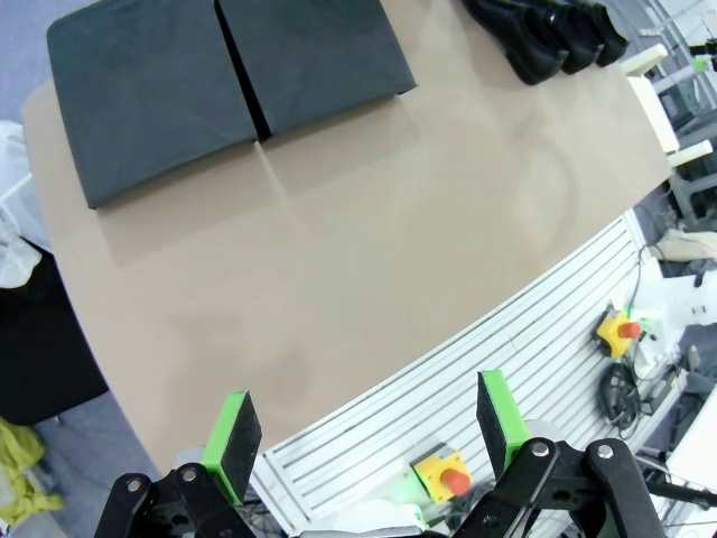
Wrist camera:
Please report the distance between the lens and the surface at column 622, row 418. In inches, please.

29.8 in.

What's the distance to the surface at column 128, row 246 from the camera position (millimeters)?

438 mm.

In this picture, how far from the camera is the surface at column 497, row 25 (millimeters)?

599 mm.

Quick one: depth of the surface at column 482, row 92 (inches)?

About 24.2 in from the camera.

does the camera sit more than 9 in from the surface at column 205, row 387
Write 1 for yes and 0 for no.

1

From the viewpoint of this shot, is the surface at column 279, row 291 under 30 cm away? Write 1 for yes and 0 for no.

0

